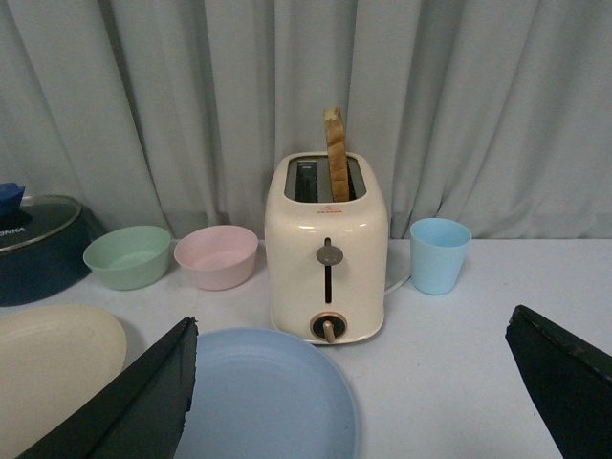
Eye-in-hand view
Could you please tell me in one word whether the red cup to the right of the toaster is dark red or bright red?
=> Blue
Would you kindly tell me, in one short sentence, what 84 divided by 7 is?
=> 84 divided by 7 is 12.
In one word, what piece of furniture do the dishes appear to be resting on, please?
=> Table
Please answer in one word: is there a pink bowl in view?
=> Yes
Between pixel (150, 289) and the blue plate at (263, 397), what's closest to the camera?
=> the blue plate at (263, 397)
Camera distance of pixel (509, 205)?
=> 57.6 centimetres
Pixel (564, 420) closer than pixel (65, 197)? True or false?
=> true
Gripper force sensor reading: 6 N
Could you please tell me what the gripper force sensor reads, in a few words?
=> 6 N
